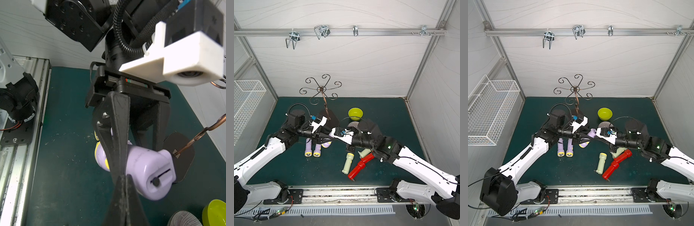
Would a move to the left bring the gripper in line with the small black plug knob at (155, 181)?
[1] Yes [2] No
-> 2
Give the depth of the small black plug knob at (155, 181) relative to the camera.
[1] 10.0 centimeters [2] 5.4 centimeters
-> 1
